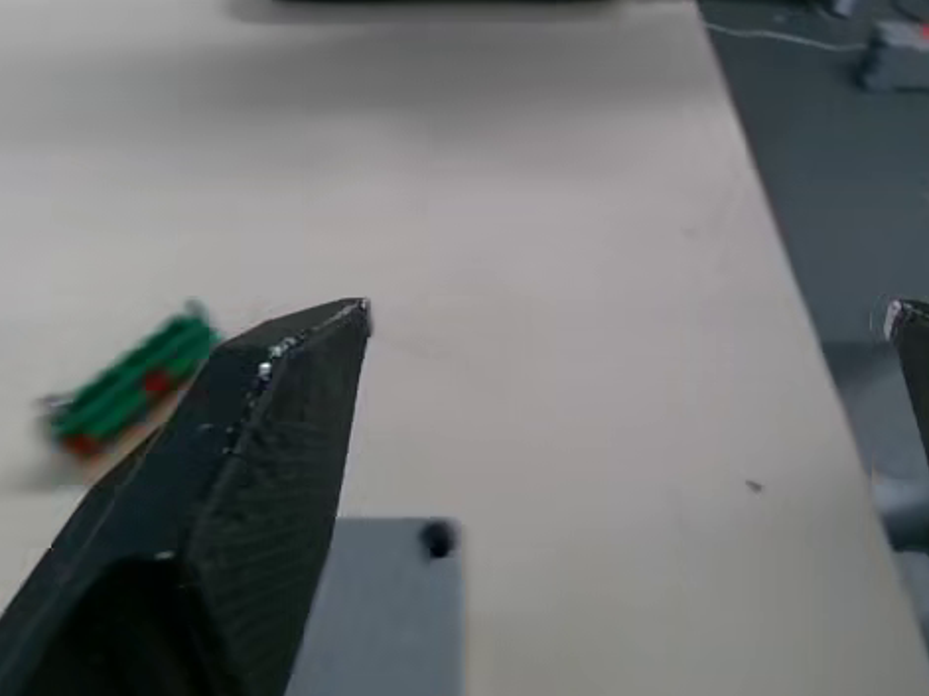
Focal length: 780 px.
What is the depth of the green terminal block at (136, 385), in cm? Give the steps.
Real span ≈ 1.5 cm
Edge pixels: (118, 361), (153, 406)
Span in pixels = √((153 - 118)² + (406 - 361)²) = 57 px
Depth = focal length × real span / span in pixels = 780 × 1.5 / 57 = 20.5 cm
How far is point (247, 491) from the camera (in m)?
0.063
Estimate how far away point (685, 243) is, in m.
0.278
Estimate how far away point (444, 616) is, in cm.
13.6
